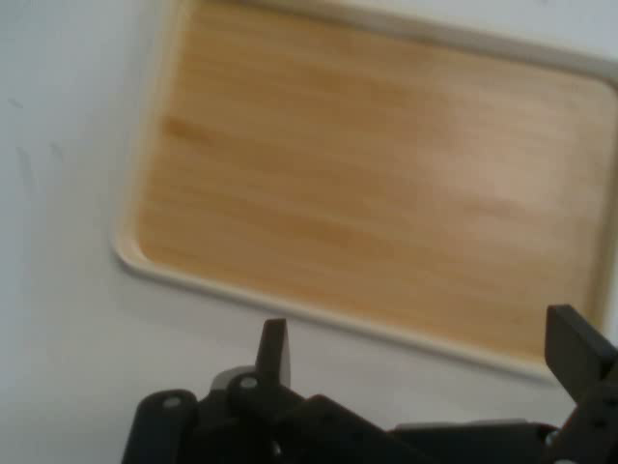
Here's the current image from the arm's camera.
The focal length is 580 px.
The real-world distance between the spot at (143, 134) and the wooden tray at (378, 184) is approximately 15.6 cm.
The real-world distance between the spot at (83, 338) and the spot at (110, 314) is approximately 2.2 cm.
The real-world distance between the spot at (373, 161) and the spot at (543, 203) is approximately 10.6 cm.
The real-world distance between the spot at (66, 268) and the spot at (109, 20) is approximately 16.6 cm.
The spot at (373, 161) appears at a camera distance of 37.1 cm.
